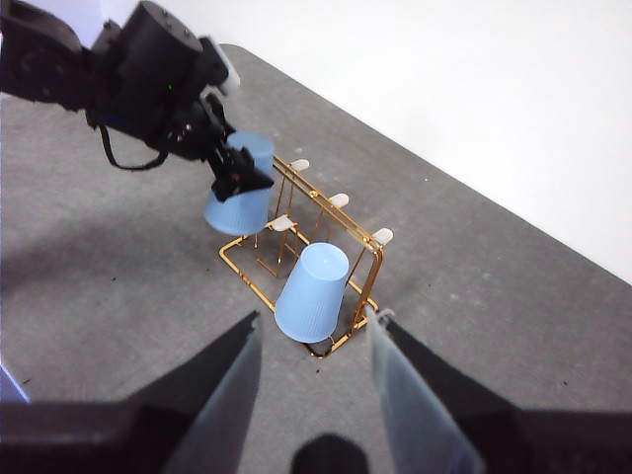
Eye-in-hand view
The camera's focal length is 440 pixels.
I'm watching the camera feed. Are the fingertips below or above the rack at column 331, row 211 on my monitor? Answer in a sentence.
In the 2D image, the fingertips are below the rack at column 331, row 211.
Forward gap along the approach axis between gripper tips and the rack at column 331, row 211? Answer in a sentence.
The axial distance from the jaws to the rack at column 331, row 211 is 15.6 in.
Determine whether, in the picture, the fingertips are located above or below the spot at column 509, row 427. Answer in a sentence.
The fingertips appear above the spot at column 509, row 427 in the picture.
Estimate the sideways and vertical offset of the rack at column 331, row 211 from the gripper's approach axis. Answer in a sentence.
The in-plane displacement from the gripper axis to the rack at column 331, row 211 amounts to 0.3 in to the right and 3.6 in down.
